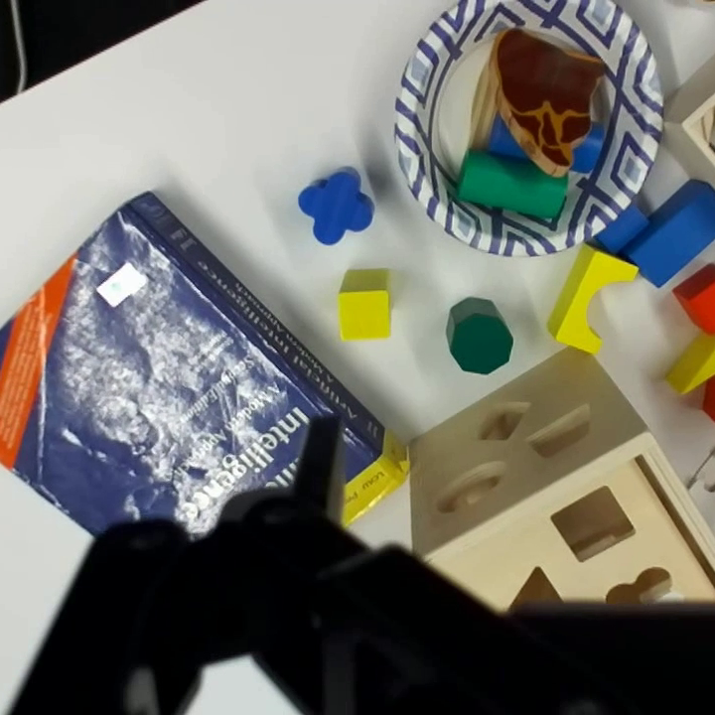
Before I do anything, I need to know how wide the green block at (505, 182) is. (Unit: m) 0.029
